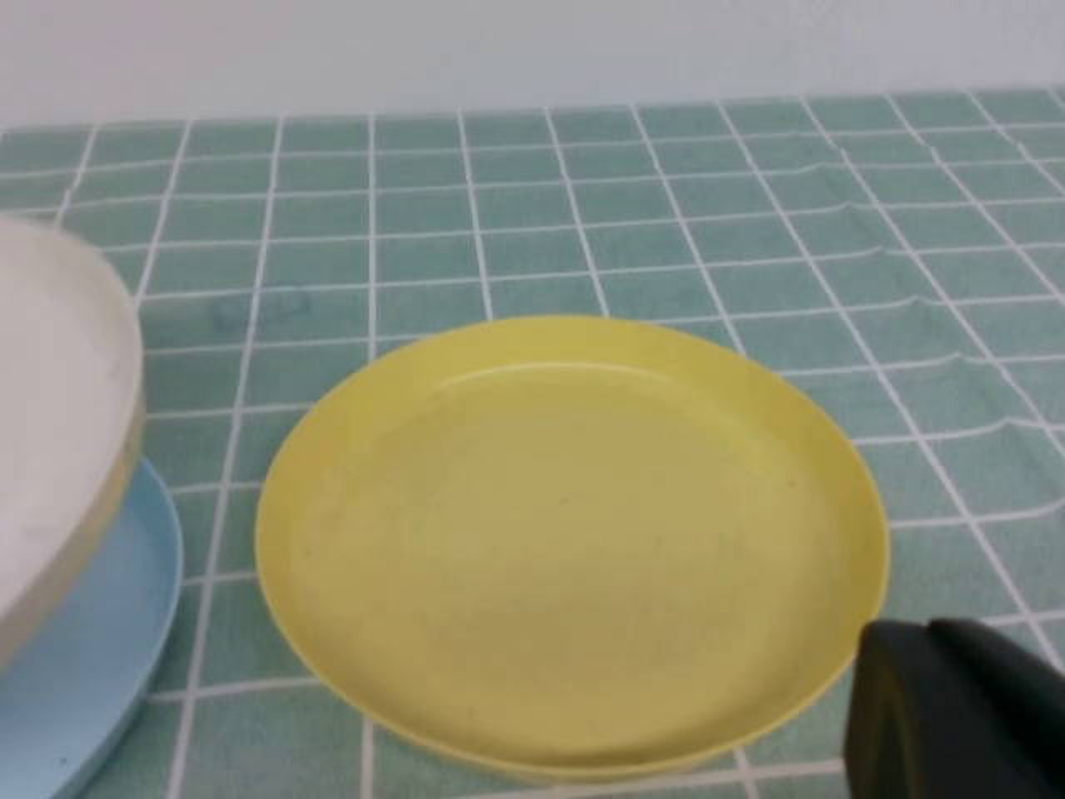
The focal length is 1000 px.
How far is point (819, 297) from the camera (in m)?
0.418
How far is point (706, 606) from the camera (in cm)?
30.1
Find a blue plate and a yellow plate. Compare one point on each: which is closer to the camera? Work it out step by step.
Blue plate: pixel (84, 648), depth ≈ 28.9 cm
Yellow plate: pixel (564, 535), depth ≈ 32.0 cm
Compare the depths: 28.9 < 32.0
Closer to the camera: blue plate
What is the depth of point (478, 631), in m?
0.293
